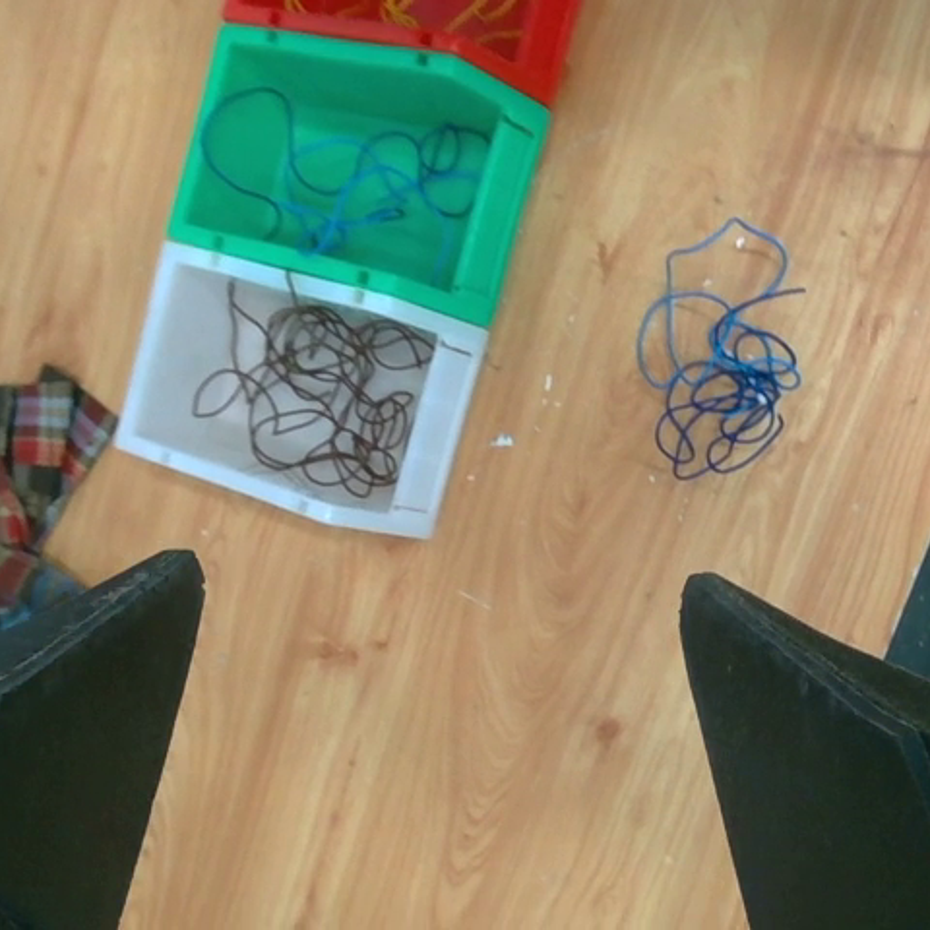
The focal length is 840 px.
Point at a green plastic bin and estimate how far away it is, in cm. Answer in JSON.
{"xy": [361, 88], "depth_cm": 45.9}
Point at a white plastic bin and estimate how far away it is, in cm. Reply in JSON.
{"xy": [194, 444], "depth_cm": 48.1}
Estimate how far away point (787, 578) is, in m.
0.438
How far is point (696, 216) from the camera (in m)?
0.452
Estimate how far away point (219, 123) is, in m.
0.461
